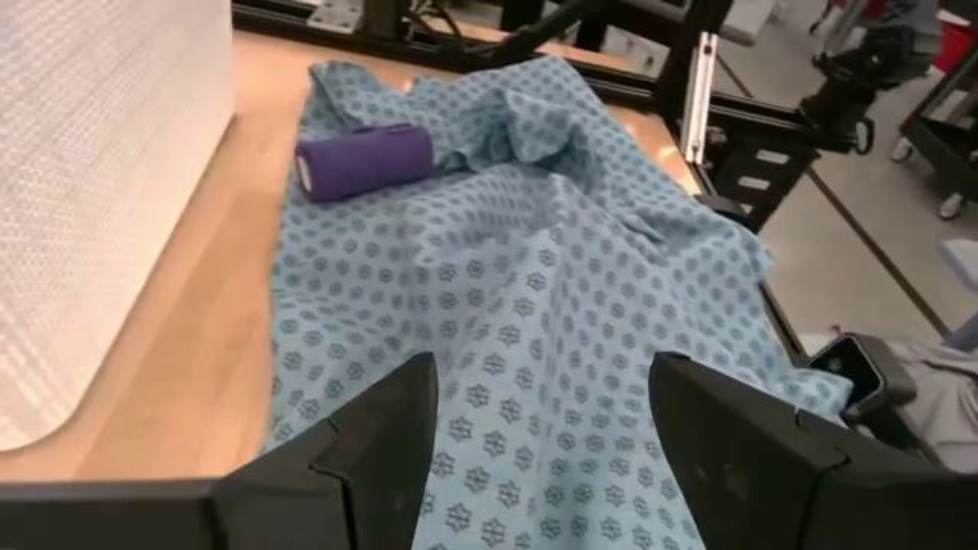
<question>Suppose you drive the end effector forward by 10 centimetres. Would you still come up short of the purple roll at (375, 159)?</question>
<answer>Yes</answer>
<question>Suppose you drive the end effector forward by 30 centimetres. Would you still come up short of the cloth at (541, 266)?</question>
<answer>No</answer>
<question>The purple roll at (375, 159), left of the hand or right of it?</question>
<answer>left</answer>
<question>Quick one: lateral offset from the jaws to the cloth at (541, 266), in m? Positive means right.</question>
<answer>0.013</answer>
